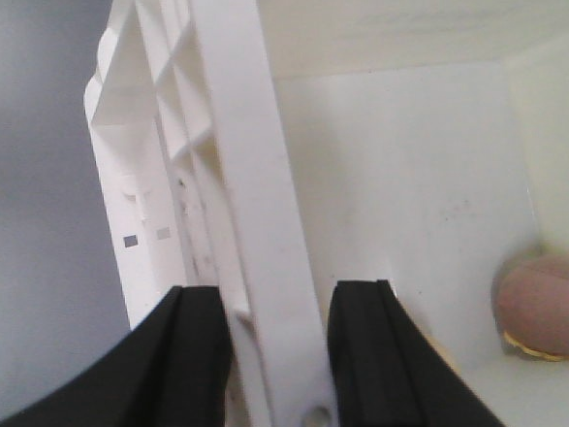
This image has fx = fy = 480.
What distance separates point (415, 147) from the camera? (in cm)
Close to 38.9 cm.

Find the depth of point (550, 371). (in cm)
That's 34.1 cm.

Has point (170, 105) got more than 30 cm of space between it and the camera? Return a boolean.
false

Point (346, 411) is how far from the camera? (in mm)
83 mm, roughly.

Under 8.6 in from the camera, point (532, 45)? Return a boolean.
false

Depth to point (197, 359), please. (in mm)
That's 89 mm.

